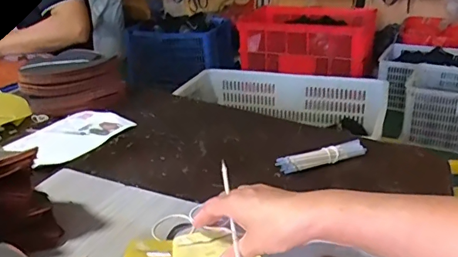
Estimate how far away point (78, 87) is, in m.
0.908
